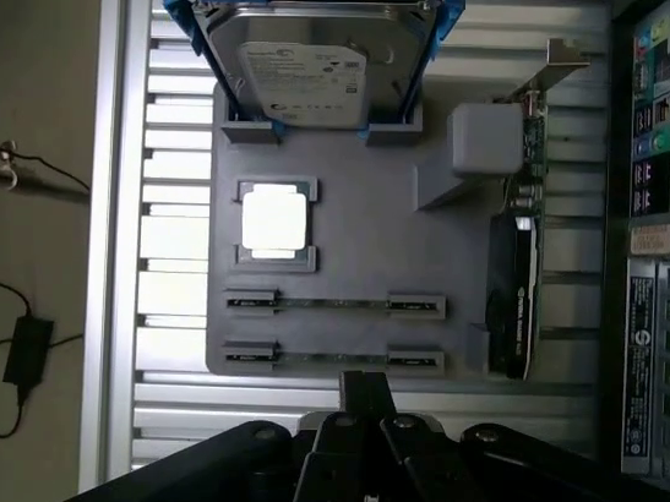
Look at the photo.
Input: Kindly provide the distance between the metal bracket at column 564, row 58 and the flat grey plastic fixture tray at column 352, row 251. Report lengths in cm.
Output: The 3D distance between the metal bracket at column 564, row 58 and the flat grey plastic fixture tray at column 352, row 251 comes to 17.1 centimetres.
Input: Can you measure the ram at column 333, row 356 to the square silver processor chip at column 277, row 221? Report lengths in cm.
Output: A straight line from the ram at column 333, row 356 to the square silver processor chip at column 277, row 221 would be 10.0 centimetres long.
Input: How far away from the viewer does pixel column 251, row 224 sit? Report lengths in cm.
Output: In this image, the depth of pixel column 251, row 224 is roughly 32.0 centimetres.
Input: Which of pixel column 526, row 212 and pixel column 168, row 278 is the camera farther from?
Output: Between pixel column 526, row 212 and pixel column 168, row 278, the greater distance from the camera belongs to pixel column 168, row 278.
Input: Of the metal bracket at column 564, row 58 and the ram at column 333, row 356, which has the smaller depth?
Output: Comparing the metal bracket at column 564, row 58 and the ram at column 333, row 356, the smaller distance from the camera belongs to the metal bracket.
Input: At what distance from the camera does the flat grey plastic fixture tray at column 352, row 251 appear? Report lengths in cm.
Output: The image puts the flat grey plastic fixture tray at column 352, row 251 at a depth of 33.2 centimetres.
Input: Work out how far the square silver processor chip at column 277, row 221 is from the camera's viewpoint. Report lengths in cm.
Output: The camera depth at the square silver processor chip at column 277, row 221 is 32.0 centimetres.
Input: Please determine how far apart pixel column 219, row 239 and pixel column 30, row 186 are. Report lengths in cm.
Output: Pixel column 30, row 186 lies at a distance from pixel column 219, row 239 of about 35.4 centimetres.
